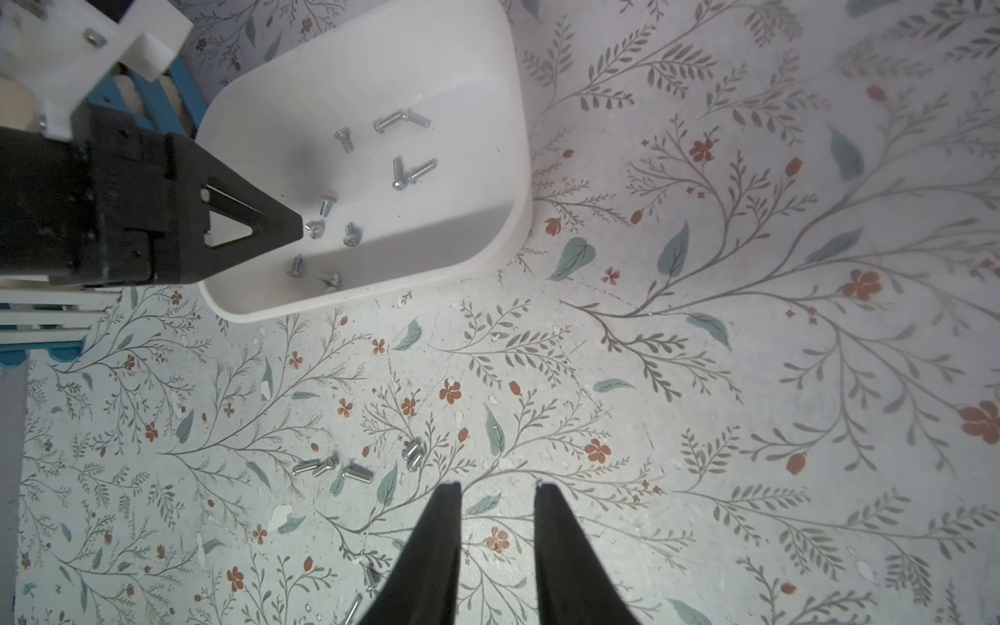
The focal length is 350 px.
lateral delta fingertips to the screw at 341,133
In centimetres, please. left: 13.2 centimetres
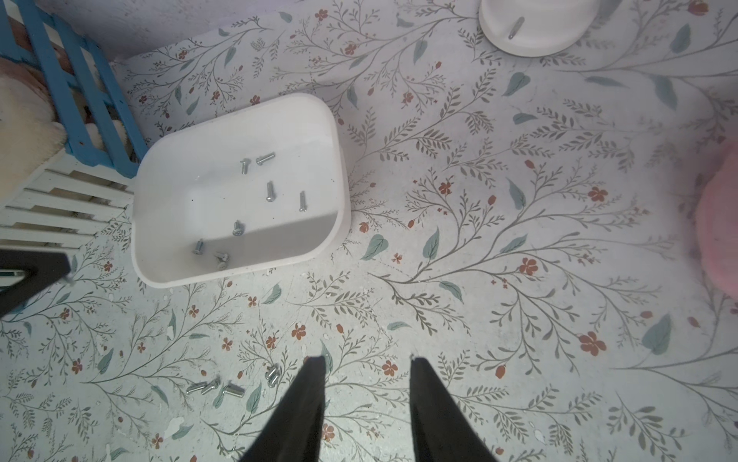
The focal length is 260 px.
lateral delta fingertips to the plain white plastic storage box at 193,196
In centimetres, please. left: 23.9 centimetres
